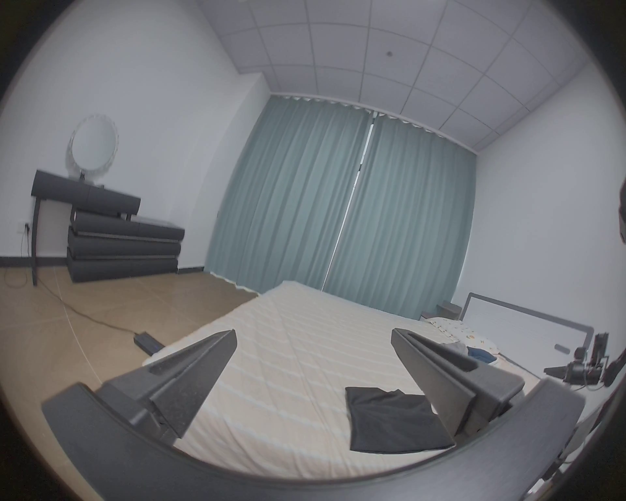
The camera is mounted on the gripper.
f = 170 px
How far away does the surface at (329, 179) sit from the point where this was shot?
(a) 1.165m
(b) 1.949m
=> b
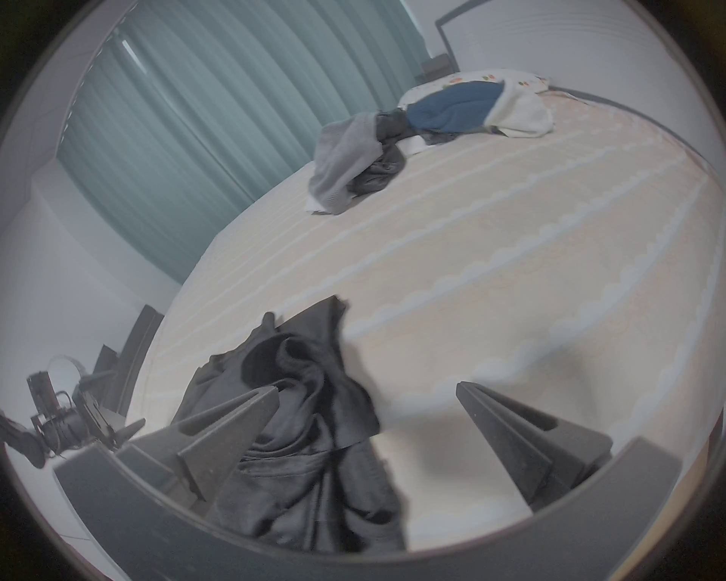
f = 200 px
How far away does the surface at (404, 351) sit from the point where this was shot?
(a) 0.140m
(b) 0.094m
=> a
